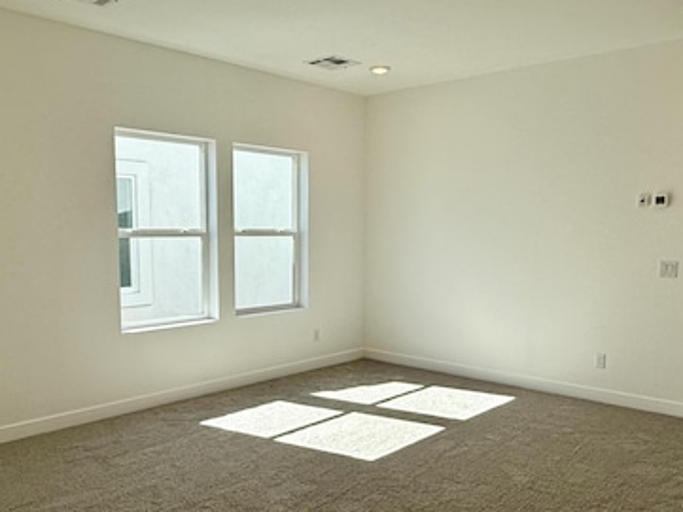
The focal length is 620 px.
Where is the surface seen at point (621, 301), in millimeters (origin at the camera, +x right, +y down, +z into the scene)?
(2221, 367, 4913)

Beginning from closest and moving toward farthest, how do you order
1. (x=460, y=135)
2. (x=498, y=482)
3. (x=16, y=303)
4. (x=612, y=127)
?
1. (x=498, y=482)
2. (x=16, y=303)
3. (x=612, y=127)
4. (x=460, y=135)

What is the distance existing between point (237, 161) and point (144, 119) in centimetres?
106

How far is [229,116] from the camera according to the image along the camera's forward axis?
530 cm

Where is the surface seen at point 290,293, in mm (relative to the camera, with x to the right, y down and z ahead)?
(-508, 382, 6091)

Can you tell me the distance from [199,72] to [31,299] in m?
2.22

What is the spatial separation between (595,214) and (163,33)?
3.58 metres

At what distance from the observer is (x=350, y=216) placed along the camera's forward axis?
256 inches

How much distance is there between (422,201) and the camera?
613cm

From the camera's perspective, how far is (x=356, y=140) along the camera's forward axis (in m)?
6.53

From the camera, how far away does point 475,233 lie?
5.75m

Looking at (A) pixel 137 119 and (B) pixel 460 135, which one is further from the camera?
(B) pixel 460 135

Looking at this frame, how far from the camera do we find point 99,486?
3278 mm

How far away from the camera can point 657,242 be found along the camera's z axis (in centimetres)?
473

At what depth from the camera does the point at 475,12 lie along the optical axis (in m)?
3.99

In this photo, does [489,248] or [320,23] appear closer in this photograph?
[320,23]

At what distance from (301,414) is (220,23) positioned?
9.29ft

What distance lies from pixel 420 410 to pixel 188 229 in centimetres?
240

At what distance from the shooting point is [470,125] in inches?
226

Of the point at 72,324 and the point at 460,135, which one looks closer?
the point at 72,324

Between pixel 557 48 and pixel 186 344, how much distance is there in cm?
372

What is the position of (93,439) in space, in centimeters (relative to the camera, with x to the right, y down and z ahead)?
(-165, 122, 402)

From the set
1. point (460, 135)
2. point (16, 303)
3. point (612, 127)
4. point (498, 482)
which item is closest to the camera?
point (498, 482)
